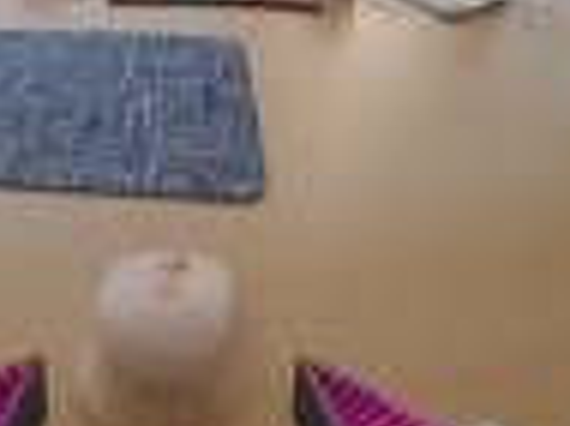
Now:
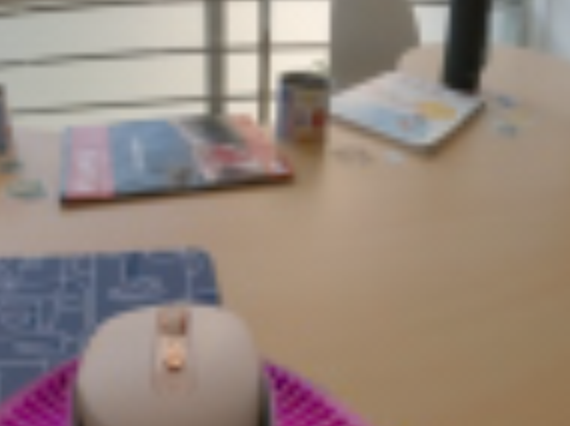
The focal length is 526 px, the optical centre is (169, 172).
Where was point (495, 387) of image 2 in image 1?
[500, 184]
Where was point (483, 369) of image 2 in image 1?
[489, 168]
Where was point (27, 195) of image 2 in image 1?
out of view
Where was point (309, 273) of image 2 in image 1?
[332, 70]
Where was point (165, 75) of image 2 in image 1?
out of view
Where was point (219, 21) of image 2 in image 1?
out of view
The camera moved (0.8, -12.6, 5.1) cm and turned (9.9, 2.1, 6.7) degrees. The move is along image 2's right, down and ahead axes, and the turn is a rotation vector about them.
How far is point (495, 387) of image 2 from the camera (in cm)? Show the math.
Same point in image 1: (500, 184)
Lens distortion: too large to triangulate
Depth by eye ≈ 32.9 cm
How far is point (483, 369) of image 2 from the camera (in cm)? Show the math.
Same point in image 1: (489, 168)
Lens distortion: too large to triangulate
Depth by eye ≈ 34.9 cm
